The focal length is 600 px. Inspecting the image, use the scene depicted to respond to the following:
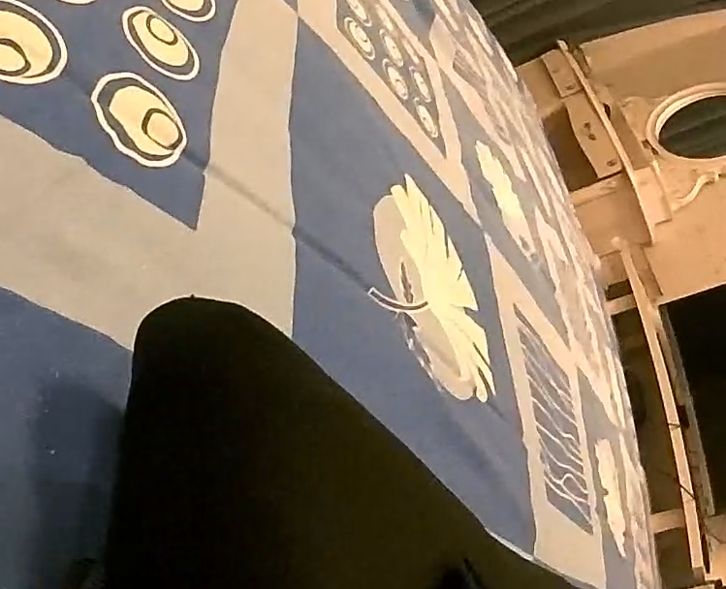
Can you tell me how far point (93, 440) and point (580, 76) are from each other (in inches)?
117.10

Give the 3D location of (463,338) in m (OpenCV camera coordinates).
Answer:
(0.055, 0.023, 0.318)

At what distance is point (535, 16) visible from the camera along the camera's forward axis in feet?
9.103

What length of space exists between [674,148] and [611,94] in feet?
1.539

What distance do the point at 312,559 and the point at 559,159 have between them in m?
2.616

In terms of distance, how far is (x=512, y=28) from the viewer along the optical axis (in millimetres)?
2839

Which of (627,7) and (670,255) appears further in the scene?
(627,7)

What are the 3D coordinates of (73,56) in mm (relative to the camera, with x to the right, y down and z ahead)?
(-78, -72, 146)

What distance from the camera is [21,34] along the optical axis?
0.132m

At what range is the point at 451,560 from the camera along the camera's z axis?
11.1 centimetres

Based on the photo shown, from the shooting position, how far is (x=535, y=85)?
9.114 ft

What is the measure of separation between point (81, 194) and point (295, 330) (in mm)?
77

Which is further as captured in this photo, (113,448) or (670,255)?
(670,255)

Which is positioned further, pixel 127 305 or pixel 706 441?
pixel 706 441

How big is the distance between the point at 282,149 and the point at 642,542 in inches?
30.66

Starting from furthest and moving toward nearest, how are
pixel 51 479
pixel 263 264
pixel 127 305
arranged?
1. pixel 263 264
2. pixel 127 305
3. pixel 51 479

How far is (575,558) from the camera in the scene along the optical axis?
0.386m

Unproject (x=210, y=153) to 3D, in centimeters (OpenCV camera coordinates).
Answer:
(-4.7, -4.6, 18.2)

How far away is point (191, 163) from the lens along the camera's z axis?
171 millimetres

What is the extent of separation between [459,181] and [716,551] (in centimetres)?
185.6

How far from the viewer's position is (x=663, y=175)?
2.514 m

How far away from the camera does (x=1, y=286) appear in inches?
4.01

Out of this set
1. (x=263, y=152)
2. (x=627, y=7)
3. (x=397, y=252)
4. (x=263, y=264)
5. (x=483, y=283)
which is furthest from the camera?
(x=627, y=7)
